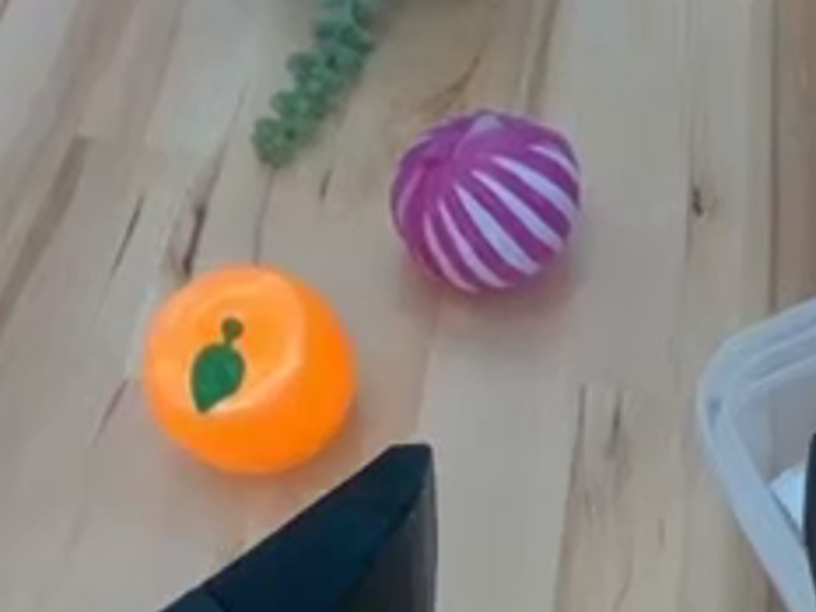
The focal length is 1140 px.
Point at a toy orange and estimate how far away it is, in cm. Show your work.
Location: (246, 354)
Edges: (145, 368), (351, 368)
Apparent span = 351 - 145 = 206 px
Physical span ≈ 5.1 cm
Depth = focal length · physical span / apparent span = 1140 · 5.1 / 206 = 28.2 cm
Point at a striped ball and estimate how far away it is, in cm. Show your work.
Location: (488, 169)
Edges: (393, 202), (576, 202)
Apparent span = 576 - 393 = 183 px
Physical span ≈ 5.1 cm
Depth = focal length · physical span / apparent span = 1140 · 5.1 / 183 = 31.8 cm
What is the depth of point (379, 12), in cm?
40.7
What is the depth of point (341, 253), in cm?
35.0
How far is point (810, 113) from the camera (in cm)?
38.1
